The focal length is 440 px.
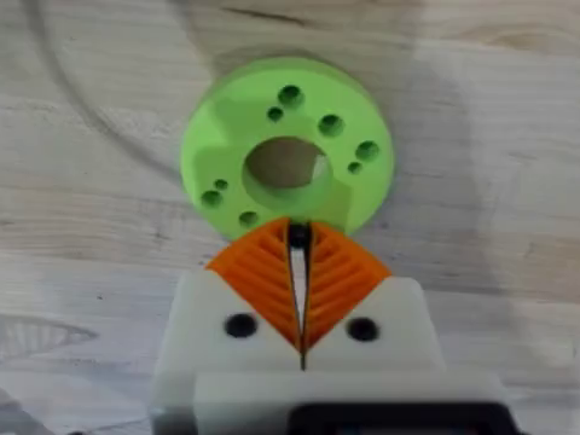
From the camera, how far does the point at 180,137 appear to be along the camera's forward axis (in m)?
0.196

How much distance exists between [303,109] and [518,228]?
139 mm

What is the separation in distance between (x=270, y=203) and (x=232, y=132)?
45mm

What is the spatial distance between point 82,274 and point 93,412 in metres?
0.147

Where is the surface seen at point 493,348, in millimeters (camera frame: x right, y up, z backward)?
(134, -86, -292)

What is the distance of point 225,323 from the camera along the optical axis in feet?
0.475

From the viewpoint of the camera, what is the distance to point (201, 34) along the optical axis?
16.9 cm

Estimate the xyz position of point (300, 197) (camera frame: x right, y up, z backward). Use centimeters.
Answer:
(0.5, 0.9, -20.2)

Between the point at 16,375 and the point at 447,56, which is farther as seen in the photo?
the point at 16,375

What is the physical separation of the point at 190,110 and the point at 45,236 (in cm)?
10.8

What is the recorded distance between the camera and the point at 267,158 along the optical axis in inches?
7.86

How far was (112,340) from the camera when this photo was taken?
0.922 ft

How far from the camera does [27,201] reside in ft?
0.706

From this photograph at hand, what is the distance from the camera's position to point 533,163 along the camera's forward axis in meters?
0.207

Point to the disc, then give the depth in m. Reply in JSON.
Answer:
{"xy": [285, 163], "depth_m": 0.201}

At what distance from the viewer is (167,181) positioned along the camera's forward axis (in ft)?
0.689

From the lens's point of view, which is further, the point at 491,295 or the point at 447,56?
the point at 491,295

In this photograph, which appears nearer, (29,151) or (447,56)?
(447,56)
